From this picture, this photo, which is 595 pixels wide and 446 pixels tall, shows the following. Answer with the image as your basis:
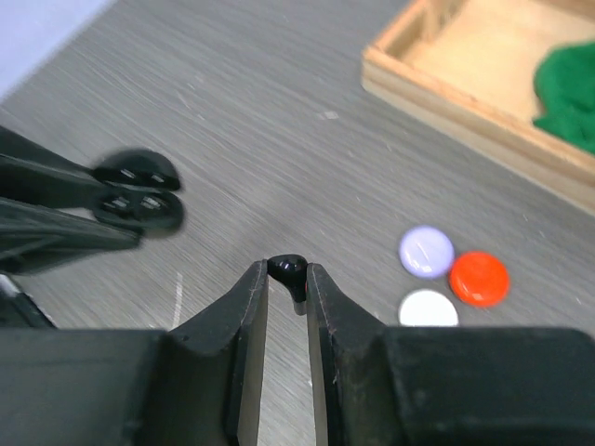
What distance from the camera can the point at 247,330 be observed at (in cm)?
8.1

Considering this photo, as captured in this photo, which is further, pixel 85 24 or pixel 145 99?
pixel 85 24

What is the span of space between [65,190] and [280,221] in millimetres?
222

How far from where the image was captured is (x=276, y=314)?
35.6 cm

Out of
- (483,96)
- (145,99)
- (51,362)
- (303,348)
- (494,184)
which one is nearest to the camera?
(51,362)

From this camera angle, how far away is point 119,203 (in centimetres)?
19.0

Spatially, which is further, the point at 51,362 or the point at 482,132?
the point at 482,132

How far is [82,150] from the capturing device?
0.471 metres

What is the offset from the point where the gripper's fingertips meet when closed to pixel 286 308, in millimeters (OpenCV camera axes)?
(-3, 61, 207)

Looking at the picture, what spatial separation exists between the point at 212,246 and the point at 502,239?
0.292 metres

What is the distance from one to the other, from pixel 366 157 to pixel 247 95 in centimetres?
17.6

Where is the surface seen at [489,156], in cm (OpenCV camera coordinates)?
(20.6, -7.4, 37.9)

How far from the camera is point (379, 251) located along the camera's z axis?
1.191 ft

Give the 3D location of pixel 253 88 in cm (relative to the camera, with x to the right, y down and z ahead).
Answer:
(-5.0, -17.6, 46.4)

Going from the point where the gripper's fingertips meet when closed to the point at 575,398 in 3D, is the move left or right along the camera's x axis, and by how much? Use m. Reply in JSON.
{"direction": "right", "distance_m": 0.026}

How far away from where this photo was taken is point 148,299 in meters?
0.382

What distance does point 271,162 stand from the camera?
1.378 ft

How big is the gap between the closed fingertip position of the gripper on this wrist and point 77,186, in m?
0.129

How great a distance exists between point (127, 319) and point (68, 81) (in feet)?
1.221

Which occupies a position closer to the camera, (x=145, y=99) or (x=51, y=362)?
(x=51, y=362)

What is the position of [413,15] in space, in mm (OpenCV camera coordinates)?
(134, -234, 400)

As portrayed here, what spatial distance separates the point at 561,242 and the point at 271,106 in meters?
0.341

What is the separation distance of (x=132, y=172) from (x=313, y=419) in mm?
158

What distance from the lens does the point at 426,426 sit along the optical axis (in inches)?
1.14

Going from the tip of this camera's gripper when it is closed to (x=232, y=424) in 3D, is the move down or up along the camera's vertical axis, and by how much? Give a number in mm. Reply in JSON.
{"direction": "down", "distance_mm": 18}

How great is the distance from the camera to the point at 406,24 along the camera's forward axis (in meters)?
0.400

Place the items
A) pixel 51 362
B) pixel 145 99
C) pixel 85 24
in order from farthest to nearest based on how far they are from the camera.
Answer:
pixel 85 24, pixel 145 99, pixel 51 362
